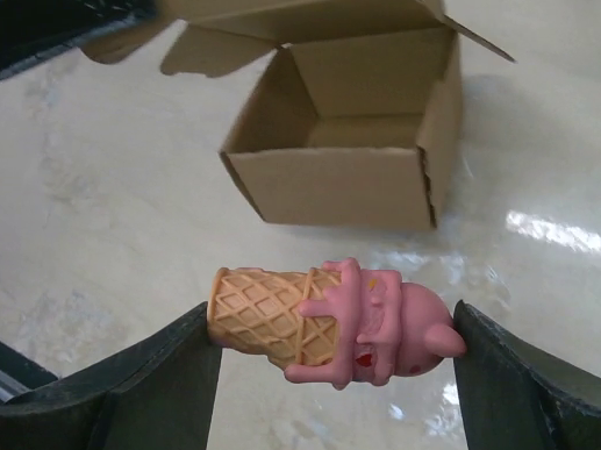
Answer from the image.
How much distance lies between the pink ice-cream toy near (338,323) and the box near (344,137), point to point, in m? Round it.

From the pink ice-cream toy near (338,323) to the box near (344,137) it is 0.22 meters.

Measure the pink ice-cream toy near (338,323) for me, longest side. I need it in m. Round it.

Along its longest axis, the pink ice-cream toy near (338,323) measures 0.07 meters.

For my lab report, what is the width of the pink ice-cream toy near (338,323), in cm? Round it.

The width of the pink ice-cream toy near (338,323) is 4 centimeters.

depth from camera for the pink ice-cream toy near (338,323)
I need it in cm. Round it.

Measured from the camera, the pink ice-cream toy near (338,323) is 12 centimeters away.

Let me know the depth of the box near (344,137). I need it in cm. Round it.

From the viewpoint of this photo, the box near (344,137) is 31 centimeters away.

